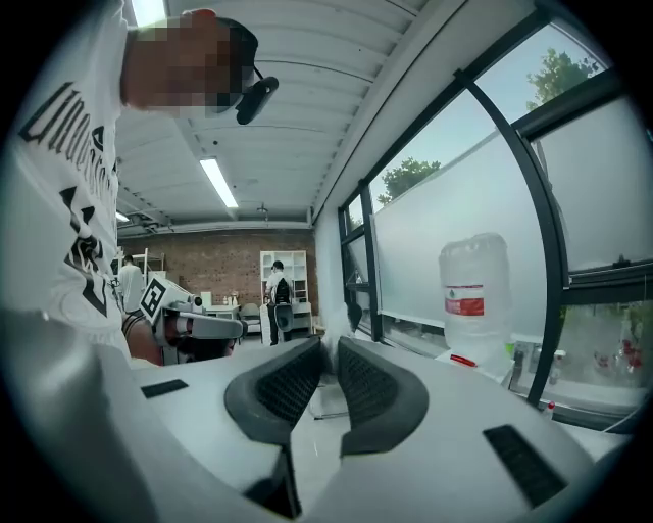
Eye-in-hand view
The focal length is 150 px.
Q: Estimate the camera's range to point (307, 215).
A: It's 3.51 m away.
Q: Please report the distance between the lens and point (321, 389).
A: 1.43 m.
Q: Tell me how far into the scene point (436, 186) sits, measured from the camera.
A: Its depth is about 1.03 m.
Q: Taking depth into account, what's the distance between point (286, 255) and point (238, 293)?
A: ~1.41 m
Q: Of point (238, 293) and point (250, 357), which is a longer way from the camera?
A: My answer is point (238, 293).
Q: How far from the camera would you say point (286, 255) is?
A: About 3.40 m.
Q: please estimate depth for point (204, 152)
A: Around 1.43 m.
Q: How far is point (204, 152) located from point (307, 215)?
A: Around 2.39 m, point to point.
